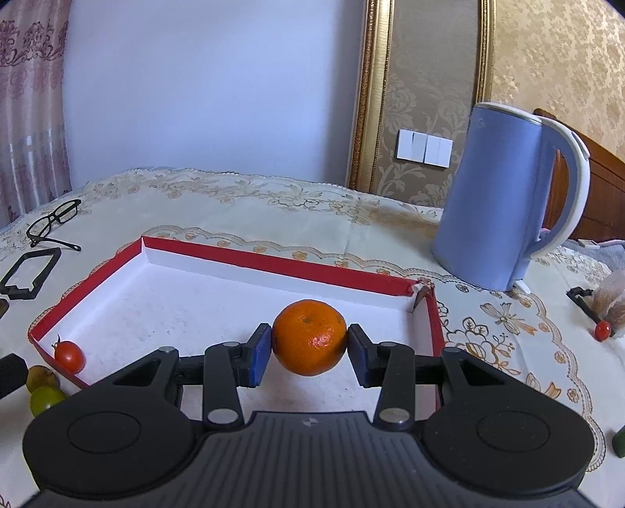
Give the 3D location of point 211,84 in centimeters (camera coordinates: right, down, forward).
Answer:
(-32.3, -58.2, 79.7)

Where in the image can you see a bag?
(614, 297)

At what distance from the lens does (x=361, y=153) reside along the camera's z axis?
0.797 metres

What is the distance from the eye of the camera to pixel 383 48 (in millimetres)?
636

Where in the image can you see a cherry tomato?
(602, 330)

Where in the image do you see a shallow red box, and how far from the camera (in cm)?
[219, 256], 29.6 cm

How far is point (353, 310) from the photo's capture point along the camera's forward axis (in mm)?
275

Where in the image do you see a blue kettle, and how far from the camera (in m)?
(508, 203), 0.282 m

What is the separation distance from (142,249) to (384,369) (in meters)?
0.311

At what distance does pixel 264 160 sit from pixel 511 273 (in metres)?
0.815

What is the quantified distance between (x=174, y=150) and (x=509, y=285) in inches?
41.03

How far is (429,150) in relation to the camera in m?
0.779

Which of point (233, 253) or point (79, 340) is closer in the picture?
point (79, 340)

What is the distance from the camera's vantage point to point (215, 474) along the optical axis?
0.127 feet

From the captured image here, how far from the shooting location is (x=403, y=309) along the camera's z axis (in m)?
0.276

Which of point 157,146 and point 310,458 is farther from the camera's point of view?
point 157,146

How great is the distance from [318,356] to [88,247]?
0.394 m

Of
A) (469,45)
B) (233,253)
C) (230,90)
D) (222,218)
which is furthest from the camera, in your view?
(230,90)

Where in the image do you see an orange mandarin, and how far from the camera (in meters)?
[308, 336], 0.129 meters

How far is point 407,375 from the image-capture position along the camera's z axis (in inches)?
2.88

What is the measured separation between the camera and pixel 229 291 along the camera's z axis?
28.5cm

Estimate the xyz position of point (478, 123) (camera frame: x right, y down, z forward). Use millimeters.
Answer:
(210, -171, 290)
